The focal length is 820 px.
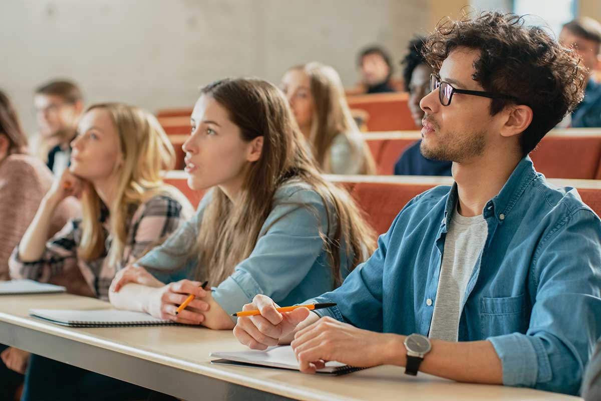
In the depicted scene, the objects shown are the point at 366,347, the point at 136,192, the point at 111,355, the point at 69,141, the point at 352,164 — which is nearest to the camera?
the point at 366,347

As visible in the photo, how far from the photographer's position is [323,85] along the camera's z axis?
3.85 meters

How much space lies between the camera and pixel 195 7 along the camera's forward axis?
6.97 m

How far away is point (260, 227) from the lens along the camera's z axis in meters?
1.92

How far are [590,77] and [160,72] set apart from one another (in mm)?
3748

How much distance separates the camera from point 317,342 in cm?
120

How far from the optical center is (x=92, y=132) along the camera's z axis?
2.49 metres

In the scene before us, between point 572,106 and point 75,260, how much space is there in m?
1.71

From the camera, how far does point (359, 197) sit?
2.17 metres

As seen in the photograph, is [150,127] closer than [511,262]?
No

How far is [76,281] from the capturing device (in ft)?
8.66

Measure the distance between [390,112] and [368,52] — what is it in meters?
2.30

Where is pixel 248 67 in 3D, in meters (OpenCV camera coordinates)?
(-0.47, -1.20, 7.42)

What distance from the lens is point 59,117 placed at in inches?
189

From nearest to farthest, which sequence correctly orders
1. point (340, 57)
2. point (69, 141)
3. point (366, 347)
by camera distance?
point (366, 347), point (69, 141), point (340, 57)

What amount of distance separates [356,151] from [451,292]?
7.46 feet

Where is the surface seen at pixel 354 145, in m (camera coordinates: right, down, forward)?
(0.24, -0.24, 3.66)

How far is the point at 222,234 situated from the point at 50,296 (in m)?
0.51

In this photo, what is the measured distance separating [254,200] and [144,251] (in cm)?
46

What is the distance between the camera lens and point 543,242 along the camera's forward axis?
1.26m

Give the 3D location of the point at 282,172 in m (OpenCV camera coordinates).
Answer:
(-0.04, -0.07, 2.00)

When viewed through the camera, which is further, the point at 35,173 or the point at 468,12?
the point at 35,173

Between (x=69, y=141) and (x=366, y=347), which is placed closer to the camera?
(x=366, y=347)
